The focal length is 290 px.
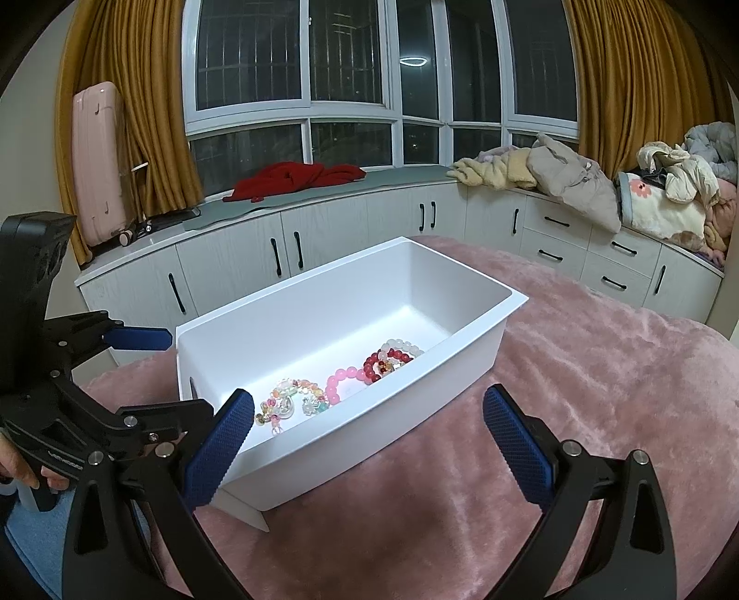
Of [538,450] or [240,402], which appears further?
[240,402]

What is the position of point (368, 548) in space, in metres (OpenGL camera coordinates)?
(-0.001, -0.172, -0.147)

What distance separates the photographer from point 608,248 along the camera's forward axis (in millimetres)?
878

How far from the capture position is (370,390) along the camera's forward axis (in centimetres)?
16.7

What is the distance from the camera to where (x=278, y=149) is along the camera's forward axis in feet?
4.213

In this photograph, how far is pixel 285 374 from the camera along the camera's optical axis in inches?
12.36

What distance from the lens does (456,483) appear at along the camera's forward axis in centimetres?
18.4

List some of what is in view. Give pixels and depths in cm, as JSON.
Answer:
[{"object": "pink blanket", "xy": [601, 369], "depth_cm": 24.4}]

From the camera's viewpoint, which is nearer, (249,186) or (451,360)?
(451,360)

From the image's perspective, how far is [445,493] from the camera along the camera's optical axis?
7.02 inches

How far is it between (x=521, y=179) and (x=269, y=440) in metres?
1.353

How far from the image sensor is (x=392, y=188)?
1078mm

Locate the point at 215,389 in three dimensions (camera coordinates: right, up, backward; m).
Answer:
(-0.171, -0.092, -0.273)

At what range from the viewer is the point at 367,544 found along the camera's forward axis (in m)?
0.150

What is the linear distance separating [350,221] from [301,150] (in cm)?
71.7

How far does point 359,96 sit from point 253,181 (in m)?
0.933

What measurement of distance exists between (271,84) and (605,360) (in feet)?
5.434

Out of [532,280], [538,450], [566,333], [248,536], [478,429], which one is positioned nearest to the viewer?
[538,450]
